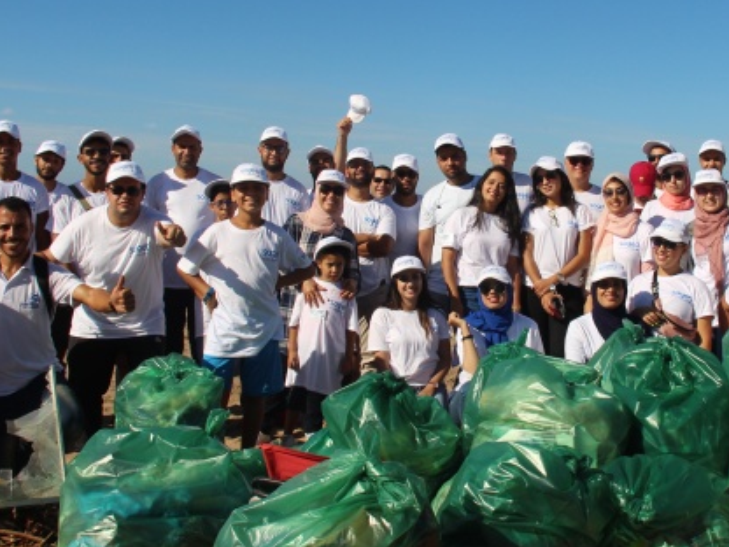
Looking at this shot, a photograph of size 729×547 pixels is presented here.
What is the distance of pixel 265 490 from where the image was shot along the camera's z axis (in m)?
3.79

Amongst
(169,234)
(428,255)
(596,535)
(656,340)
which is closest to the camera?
(596,535)

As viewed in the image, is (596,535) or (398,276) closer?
(596,535)

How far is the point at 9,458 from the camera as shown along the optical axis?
4964 mm

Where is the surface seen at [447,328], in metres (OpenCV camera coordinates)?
(0.46, 0.30, 5.58)

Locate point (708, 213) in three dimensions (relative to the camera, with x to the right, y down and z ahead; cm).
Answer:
(209, -37, 602)

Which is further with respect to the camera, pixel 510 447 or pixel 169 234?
pixel 169 234

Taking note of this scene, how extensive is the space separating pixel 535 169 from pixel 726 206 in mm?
1209

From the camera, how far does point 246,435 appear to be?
215 inches

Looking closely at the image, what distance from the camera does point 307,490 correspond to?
119 inches

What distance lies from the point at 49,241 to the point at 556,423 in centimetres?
395

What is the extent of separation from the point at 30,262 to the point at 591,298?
9.54 ft

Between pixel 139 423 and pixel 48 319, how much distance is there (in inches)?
34.2

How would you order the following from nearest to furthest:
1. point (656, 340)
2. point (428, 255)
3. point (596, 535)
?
point (596, 535) → point (656, 340) → point (428, 255)

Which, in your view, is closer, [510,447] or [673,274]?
[510,447]

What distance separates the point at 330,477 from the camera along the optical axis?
3.04 meters

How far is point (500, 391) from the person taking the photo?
4.01 m

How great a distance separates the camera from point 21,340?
509cm

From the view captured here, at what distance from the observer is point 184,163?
6.74 m

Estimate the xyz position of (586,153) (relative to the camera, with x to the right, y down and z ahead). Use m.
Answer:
(1.49, -0.81, 6.78)

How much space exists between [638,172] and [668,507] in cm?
436

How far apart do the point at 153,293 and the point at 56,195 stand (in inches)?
68.6

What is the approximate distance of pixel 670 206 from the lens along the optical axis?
6228 millimetres
